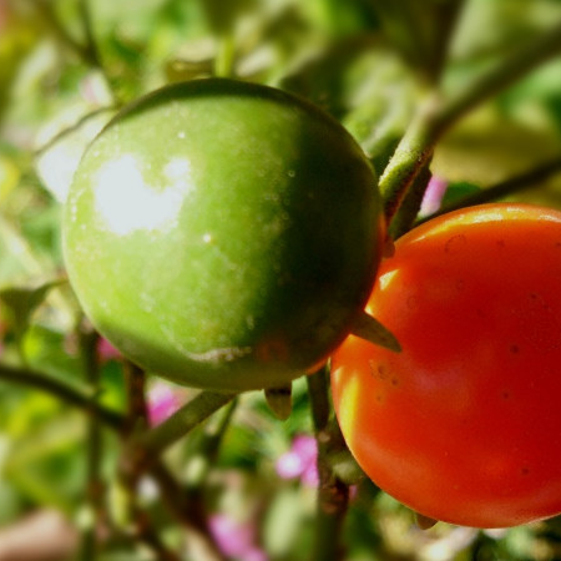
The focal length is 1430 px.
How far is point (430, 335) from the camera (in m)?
0.094
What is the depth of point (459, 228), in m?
0.096
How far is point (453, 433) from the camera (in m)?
0.094
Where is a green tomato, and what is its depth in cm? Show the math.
Pixel: (222, 233)
Edge pixels: (67, 203), (377, 266)
Size in the image = √((377 - 67)² + (266 - 203)²) = 316 px
True size ≈ 1.9 cm
Distance = focal length × true size / size in the image = 1430 × 1.9 / 316 = 8.6 cm
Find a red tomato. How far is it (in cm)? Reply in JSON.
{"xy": [504, 367], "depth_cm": 9.2}
